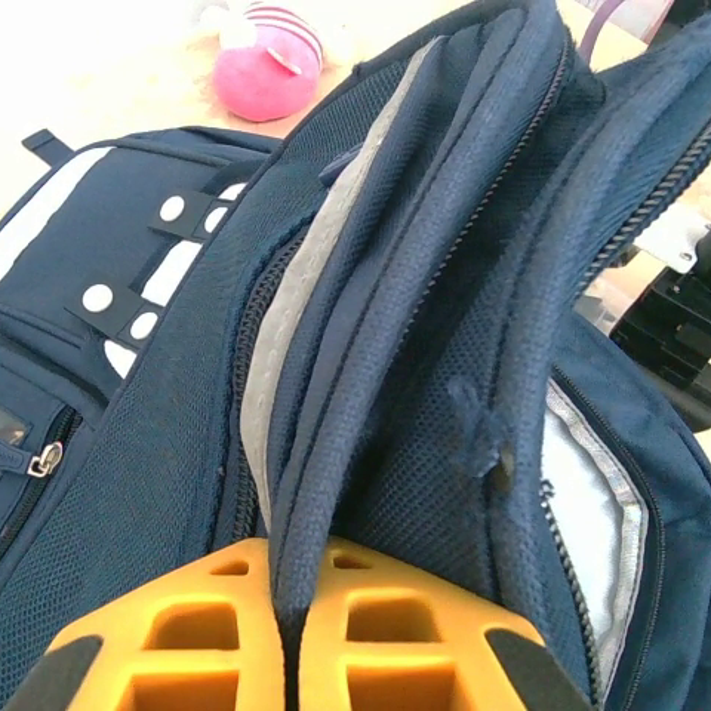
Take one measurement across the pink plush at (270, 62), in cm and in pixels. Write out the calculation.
Real size ≈ 8.9 cm
Opposite edges: (216, 58), (324, 67)
Apparent size = √((324 - 216)² + (67 - 58)²) = 108 px
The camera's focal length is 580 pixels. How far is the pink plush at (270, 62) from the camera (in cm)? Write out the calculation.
Depth = focal length · real size / apparent size = 580 · 8.9 / 108 = 47.8 cm
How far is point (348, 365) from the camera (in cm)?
7.2
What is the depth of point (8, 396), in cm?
29.5
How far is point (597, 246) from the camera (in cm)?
7.6
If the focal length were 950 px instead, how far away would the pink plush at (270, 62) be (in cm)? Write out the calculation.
Depth = focal length · real size / apparent size = 950 · 8.9 / 108 = 78.3 cm
